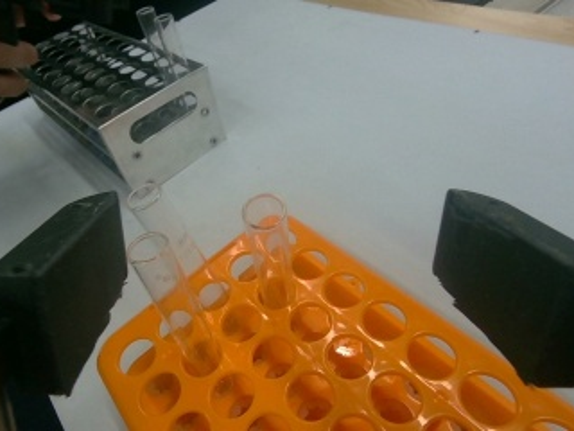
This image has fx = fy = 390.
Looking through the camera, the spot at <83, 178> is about 349 millimetres away.
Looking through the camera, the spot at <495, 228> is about 82 millimetres away.
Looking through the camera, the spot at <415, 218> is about 268 millimetres away.
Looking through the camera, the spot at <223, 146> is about 353 millimetres away.
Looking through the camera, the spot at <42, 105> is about 400 millimetres away.
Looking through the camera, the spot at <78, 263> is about 73 millimetres away.
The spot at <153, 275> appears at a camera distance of 128 millimetres.
